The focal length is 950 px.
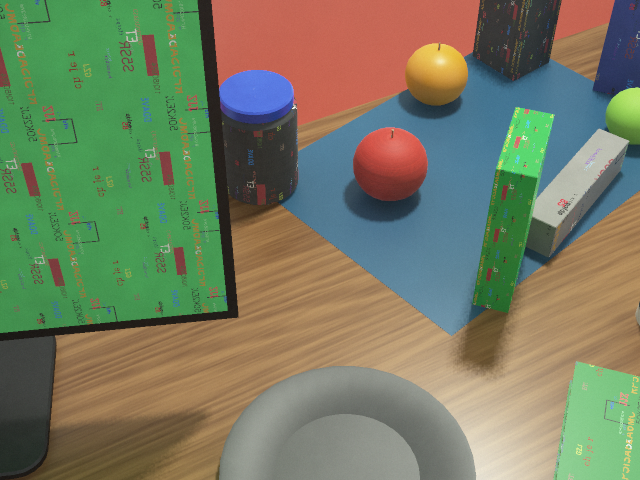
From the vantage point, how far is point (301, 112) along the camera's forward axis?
2.709 metres

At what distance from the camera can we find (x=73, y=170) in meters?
0.694

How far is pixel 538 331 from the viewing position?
0.940 meters

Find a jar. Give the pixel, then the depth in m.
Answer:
[259,136], 0.993 m

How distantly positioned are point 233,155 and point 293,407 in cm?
29.8

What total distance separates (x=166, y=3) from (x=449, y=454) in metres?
0.454

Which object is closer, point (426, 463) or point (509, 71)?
point (426, 463)

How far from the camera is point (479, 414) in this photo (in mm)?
870

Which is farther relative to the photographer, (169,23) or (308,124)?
(308,124)

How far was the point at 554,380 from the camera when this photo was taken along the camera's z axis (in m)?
0.897

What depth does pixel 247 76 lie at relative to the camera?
1.022 metres

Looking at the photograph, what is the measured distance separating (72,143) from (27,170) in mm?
42

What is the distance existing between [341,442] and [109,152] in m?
0.336

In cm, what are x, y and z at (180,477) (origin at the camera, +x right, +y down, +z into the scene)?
(-12.1, 20.6, 82.2)

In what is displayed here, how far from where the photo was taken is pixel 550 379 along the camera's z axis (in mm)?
898

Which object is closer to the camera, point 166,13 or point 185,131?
point 166,13

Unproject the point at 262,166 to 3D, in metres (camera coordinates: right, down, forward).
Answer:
(-0.062, -0.079, 1.022)

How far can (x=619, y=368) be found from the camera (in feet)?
2.978
